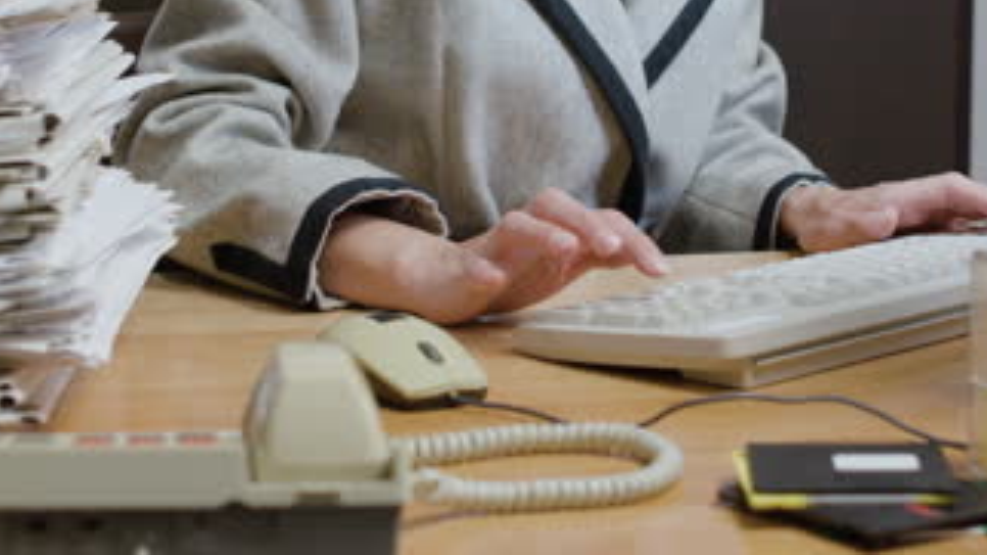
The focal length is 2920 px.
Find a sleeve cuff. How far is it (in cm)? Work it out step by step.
Location: (317, 237)
Edge pixels: (228, 274), (424, 191)
Span in pixels = √((424 − 228)² + (274 − 191)²) = 213 px
Actual span ≈ 13.3 cm
Distance = focal length × actual span ÷ span in pixels = 2920 × 13.3 ÷ 213 = 182.3 cm
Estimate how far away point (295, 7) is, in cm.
201.5
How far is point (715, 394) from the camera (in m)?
1.570
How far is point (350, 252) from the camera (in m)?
1.787
